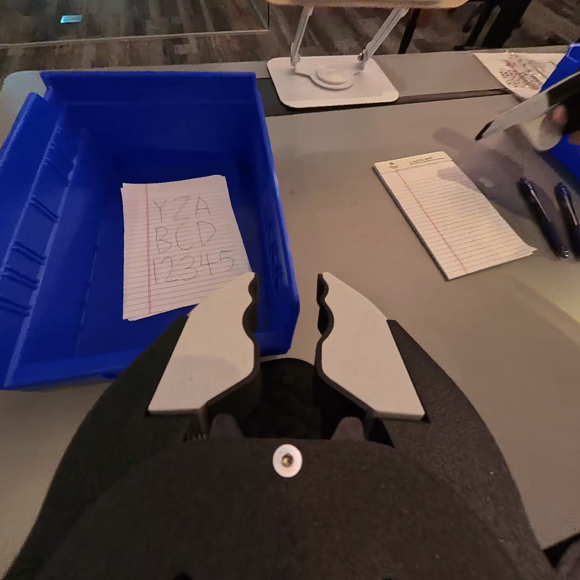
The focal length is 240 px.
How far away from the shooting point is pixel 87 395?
0.21 m

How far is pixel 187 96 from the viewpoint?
0.28 meters

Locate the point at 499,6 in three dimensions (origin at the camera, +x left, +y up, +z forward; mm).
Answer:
(-1881, 2550, 2188)

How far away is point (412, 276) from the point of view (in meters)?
0.29

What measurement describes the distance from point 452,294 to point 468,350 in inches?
2.54

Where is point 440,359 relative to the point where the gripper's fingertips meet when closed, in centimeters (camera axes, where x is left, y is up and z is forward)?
(-15.5, -7.9, 10.5)

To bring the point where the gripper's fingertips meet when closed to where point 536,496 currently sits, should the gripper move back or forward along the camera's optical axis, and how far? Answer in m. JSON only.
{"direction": "forward", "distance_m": 0.059}

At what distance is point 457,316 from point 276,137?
0.36 m

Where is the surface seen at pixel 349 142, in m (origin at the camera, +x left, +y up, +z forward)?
(-0.095, 0.236, 0.389)

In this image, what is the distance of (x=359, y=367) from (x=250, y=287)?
2.39 inches

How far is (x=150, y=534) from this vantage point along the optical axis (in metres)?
0.04

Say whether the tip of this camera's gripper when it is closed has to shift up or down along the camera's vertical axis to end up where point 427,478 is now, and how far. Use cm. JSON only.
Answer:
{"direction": "down", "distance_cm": 4.5}

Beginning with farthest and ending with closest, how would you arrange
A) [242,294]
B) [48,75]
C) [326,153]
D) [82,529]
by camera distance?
1. [326,153]
2. [48,75]
3. [242,294]
4. [82,529]

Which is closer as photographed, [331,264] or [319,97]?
[331,264]

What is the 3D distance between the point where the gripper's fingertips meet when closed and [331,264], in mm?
155

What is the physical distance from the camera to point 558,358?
0.26 meters

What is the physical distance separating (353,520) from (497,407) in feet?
0.91

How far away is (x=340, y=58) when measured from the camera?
0.49 metres

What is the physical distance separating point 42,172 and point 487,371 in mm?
463

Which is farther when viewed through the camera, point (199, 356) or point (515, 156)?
point (515, 156)

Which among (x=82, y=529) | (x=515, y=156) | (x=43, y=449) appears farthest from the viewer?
(x=515, y=156)

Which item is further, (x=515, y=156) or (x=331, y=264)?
(x=515, y=156)

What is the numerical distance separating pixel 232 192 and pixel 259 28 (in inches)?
110.15

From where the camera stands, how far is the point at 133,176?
32.3 centimetres

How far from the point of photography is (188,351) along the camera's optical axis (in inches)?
3.08

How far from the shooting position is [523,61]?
0.55m

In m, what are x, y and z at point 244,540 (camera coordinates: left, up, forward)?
(0.007, -0.041, 0.040)
